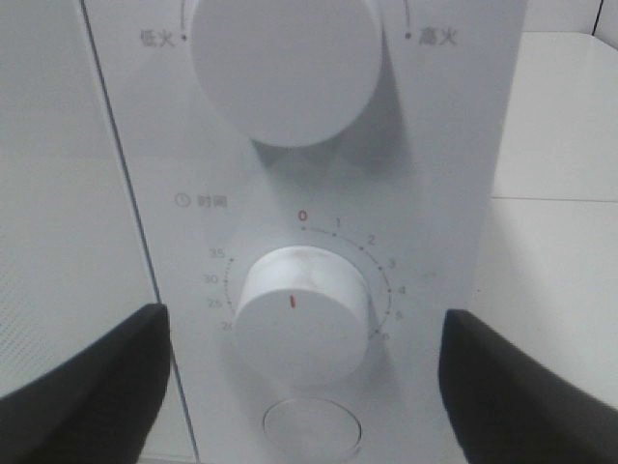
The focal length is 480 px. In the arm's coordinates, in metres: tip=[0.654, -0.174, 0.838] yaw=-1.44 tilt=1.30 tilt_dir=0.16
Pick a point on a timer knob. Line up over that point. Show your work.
Timer knob: pixel (302, 313)
Going straight down, the gripper lands at: (310, 340)
Gap right in the picture ~ -0.001 m
Gap up in the picture ~ 0.004 m
Picture right, in the arm's axes = (cos(yaw), sin(yaw)) = (cos(-1.44), sin(-1.44)) = (0.130, -0.991)
Picture up, in the arm's axes = (-sin(yaw), cos(yaw)) = (0.991, 0.130)
Move = gap right * picture right + gap up * picture up = -0.001 * (0.130, -0.991) + 0.004 * (0.991, 0.130) = (0.004, 0.002) m
Target = tip + move = (0.654, -0.174) + (0.004, 0.002) = (0.658, -0.172) m
Distance to move = sqrt(0.004**2 + 0.002**2) = 0.004 m
Lined up before moving (within 0.02 m)? 0.004 < 0.02, so yes
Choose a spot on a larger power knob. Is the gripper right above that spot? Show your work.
Larger power knob: pixel (286, 57)
Going straight down, the gripper lands at: (310, 340)
Gap right in the picture ~ 0.000 m
Gap up in the picture ~ 0.009 m
Picture right, in the arm's axes = (cos(yaw), sin(yaw)) = (cos(-1.44), sin(-1.44)) = (0.130, -0.991)
Picture up, in the arm's axes = (-sin(yaw), cos(yaw)) = (0.991, 0.130)
Move = gap right * picture right + gap up * picture up = 0.000 * (0.130, -0.991) + 0.009 * (0.991, 0.130) = (0.009, 0.001) m
Target = tip + move = (0.654, -0.174) + (0.009, 0.001) = (0.663, -0.173) m
Distance to move = sqrt(0.009**2 + 0.001**2) = 0.009 m
Lined up (within 0.02 m)? 0.009 < 0.02, so yes
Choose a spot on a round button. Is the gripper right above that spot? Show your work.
Round button: pixel (311, 425)
Going straight down, the gripper lands at: (310, 340)
Gap right in the picture ~ -0.003 m
Gap up in the picture ~ 0.015 m (measured in the arm's xy plane; from this camera angle, the point appears below the landing spot)
Picture right, in the arm's axes = (cos(yaw), sin(yaw)) = (cos(-1.44), sin(-1.44)) = (0.130, -0.991)
Picture up, in the arm's axes = (-sin(yaw), cos(yaw)) = (0.991, 0.130)
Move = gap right * picture right + gap up * picture up = -0.003 * (0.130, -0.991) + 0.015 * (0.991, 0.130) = (0.014, 0.005) m
Target = tip + move = (0.654, -0.174) + (0.014, 0.005) = (0.668, -0.169) m
Distance to move = sqrt(0.014**2 + 0.005**2) = 0.015 m
Lined up (within 0.02 m)? 0.015 < 0.02, so yes
